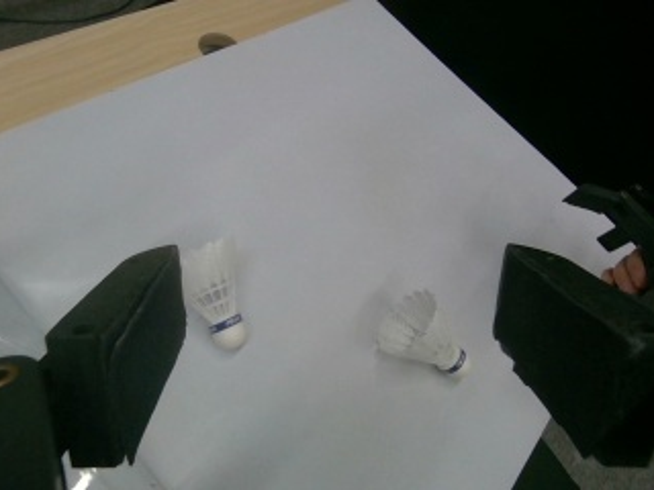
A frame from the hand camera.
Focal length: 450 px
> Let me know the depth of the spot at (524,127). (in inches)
Approximately 27.4 in.
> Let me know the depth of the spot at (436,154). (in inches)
Approximately 20.6 in.
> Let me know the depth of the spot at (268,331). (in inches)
Approximately 14.1 in.
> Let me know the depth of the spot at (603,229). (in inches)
Approximately 22.3 in.
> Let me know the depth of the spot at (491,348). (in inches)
Approximately 17.0 in.
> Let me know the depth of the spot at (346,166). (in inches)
Approximately 18.4 in.
